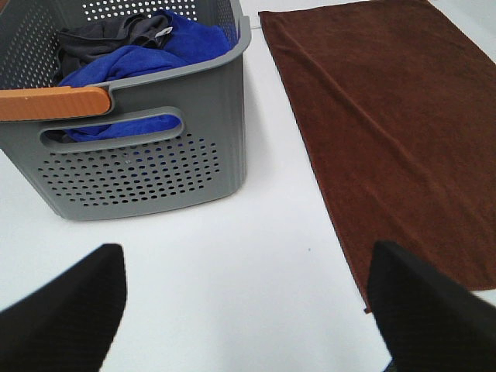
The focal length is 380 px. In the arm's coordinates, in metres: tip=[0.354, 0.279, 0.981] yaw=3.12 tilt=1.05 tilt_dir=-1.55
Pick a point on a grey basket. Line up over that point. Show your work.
Grey basket: at (190, 164)
Where the gripper would land: below the picture
Error right in the picture: about -0.064 m
Error up in the picture: about 0.196 m
Picture right, in the arm's axes = (cos(yaw), sin(yaw)) = (cos(3.12), sin(3.12)) = (-1.000, 0.022)
Picture up, in the arm's axes = (-sin(yaw), cos(yaw)) = (-0.022, -1.000)
Move = error right * picture right + error up * picture up = -0.064 * (-1.000, 0.022) + 0.196 * (-0.022, -1.000) = (0.060, -0.197) m
New position = tip + move = (0.354, 0.279) + (0.060, -0.197) = (0.414, 0.082) m
Length of the move = sqrt(0.060^2 + (-0.197)^2) = 0.206 m
Lined up to begin with (within 0.02 m)? 0.206 >= 0.02, so no
